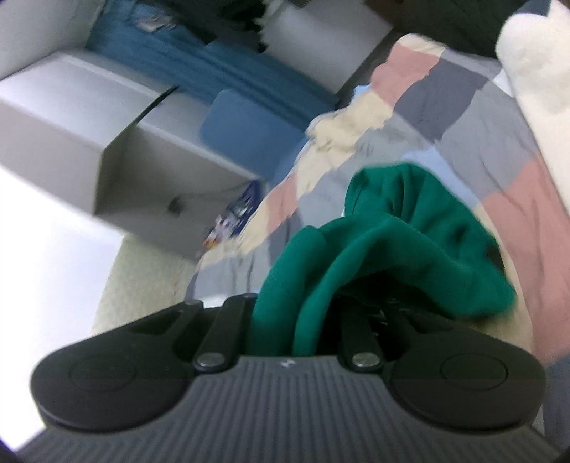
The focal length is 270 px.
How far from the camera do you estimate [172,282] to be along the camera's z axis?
47.56 inches

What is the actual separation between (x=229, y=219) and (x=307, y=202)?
0.911m

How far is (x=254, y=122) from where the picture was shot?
1.479 meters

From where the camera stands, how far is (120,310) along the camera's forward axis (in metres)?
0.955

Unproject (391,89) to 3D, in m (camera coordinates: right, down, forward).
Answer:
(0.241, -0.313, 0.538)

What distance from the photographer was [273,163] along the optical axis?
1594 mm

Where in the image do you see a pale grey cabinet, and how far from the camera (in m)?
(71, 135), 0.891 m

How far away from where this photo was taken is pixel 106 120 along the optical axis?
1.086 meters

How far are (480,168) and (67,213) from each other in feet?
5.742

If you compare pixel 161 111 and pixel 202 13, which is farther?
pixel 161 111

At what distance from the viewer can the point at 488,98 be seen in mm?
309

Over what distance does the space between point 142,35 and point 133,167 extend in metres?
1.204

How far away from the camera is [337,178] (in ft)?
2.094

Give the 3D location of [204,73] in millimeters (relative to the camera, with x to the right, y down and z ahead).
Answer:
(-655, -1128, 1710)

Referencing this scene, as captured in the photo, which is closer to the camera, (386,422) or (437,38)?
(386,422)

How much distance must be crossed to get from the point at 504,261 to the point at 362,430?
1.013 feet

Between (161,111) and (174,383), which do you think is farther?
(161,111)

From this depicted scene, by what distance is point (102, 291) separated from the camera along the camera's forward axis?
101.4 cm
